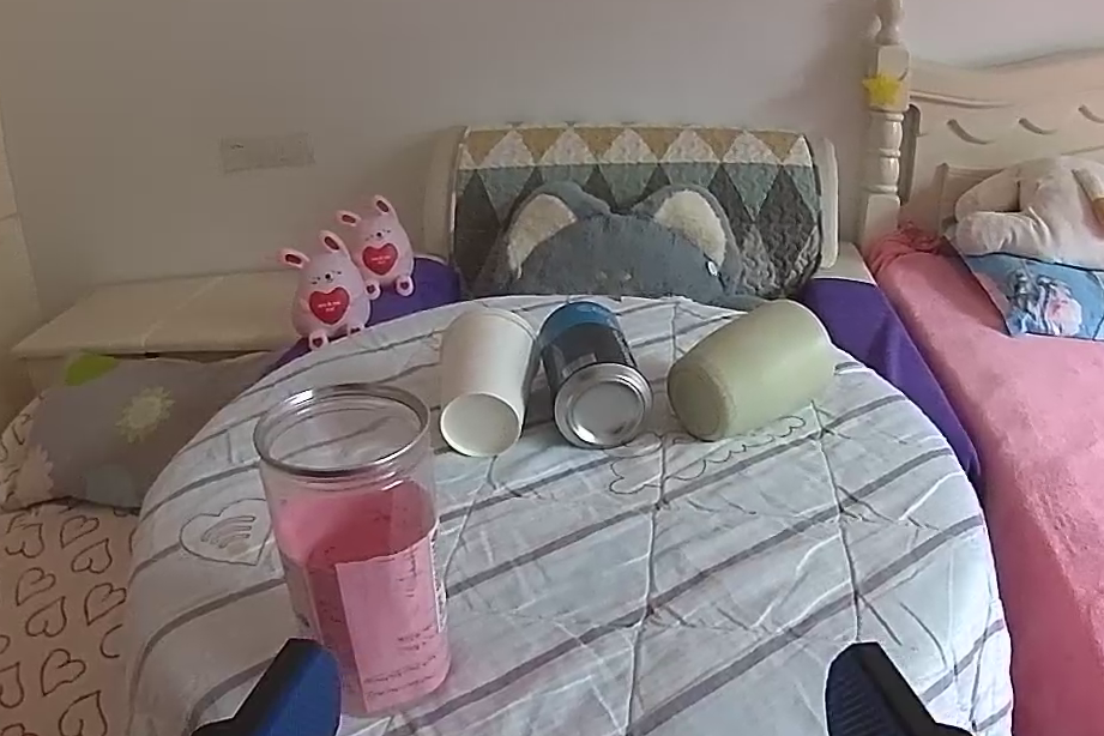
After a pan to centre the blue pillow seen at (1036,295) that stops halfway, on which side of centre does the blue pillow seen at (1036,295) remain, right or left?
Right.
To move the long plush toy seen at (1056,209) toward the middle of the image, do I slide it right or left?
Left.
